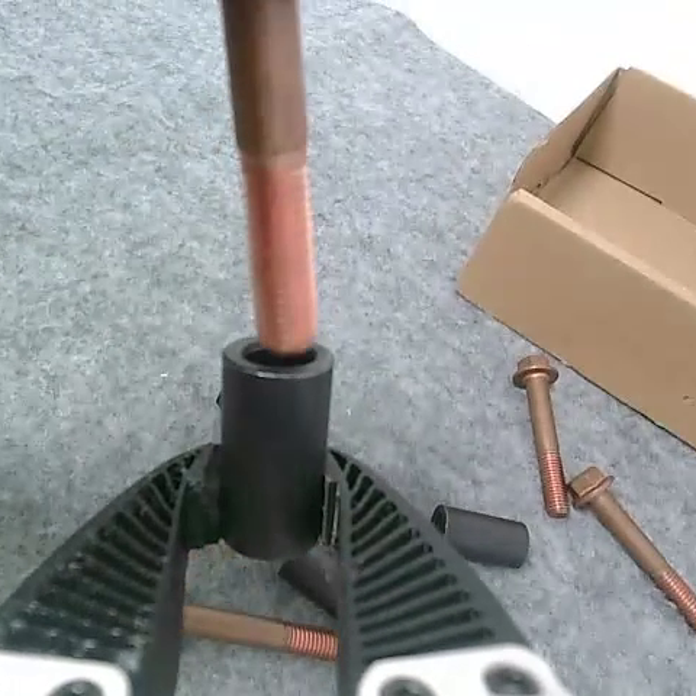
The estimate for the length of the black sleeve is 3.9 cm.
The real-world width of the black sleeve is close to 2.0 cm.
